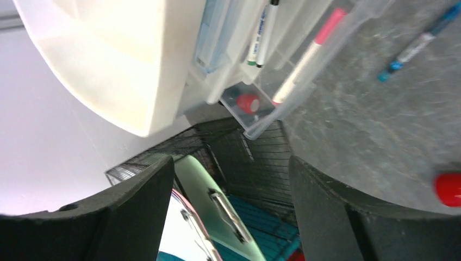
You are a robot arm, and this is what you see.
**Question:** For alignment with the pink pen @ <312, 50>, what lateral step should the arm take? Reply in plain English.
**Answer:** About 3 inches to the right, I think.

**Question:** How far do the fingertips need to slide left or right to match up with the blue pen @ <426, 37>? Reply in plain English.
**Answer:** From here, 7 inches to the right.

